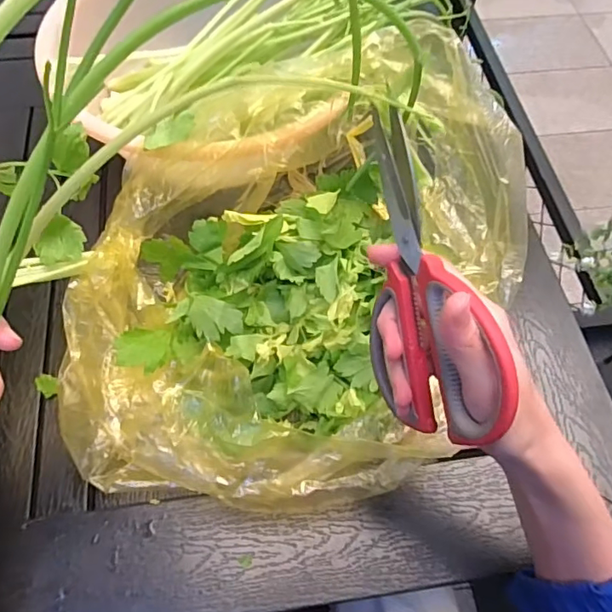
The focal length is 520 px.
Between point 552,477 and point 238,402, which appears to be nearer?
point 552,477

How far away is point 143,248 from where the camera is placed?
457 millimetres

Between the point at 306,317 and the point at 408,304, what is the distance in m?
0.143

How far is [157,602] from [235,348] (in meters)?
0.192

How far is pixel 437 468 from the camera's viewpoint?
1.416 feet

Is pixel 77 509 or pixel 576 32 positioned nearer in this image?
pixel 77 509

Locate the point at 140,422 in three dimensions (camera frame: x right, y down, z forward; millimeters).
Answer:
(-122, 86, 383)

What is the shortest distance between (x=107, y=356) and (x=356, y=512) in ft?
0.747

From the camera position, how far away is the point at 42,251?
0.411 m

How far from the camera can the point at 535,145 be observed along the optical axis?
0.859 meters

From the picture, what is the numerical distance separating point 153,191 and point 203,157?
0.052 meters

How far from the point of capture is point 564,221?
82.2cm

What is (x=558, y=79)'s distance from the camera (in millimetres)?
1747

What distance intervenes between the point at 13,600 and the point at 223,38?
1.689 feet

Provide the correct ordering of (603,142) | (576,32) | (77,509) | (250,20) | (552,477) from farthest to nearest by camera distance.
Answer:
1. (576,32)
2. (603,142)
3. (250,20)
4. (77,509)
5. (552,477)

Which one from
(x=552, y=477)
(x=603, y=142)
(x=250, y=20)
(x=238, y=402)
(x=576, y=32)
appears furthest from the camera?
(x=576, y=32)

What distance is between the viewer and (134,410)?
38.4cm

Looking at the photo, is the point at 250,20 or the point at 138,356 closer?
the point at 138,356

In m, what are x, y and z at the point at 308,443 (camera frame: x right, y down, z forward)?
(0.002, 0.110, 0.416)

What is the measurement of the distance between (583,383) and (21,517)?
47.9 centimetres

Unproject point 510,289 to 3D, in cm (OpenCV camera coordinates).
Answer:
(15.8, -1.2, 41.0)

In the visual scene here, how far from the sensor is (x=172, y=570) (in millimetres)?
386

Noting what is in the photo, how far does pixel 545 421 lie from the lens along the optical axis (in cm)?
27.4
